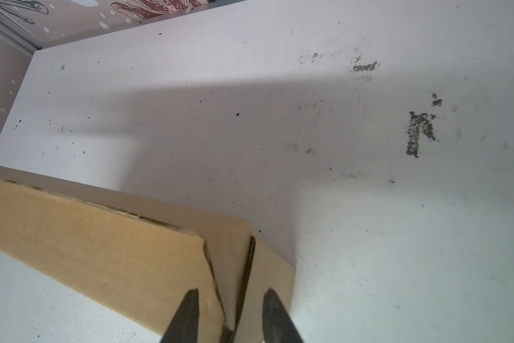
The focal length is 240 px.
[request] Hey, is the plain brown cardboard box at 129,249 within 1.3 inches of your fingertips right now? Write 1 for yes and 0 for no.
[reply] 0
